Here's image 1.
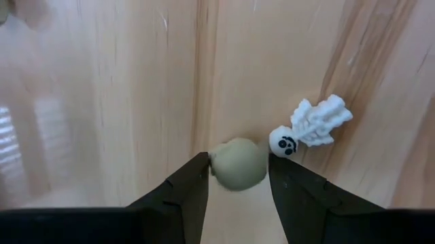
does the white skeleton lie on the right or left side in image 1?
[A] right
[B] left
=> A
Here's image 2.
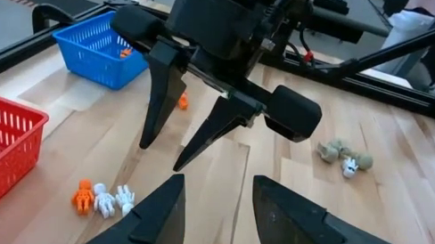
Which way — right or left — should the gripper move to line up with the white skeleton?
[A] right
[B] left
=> B
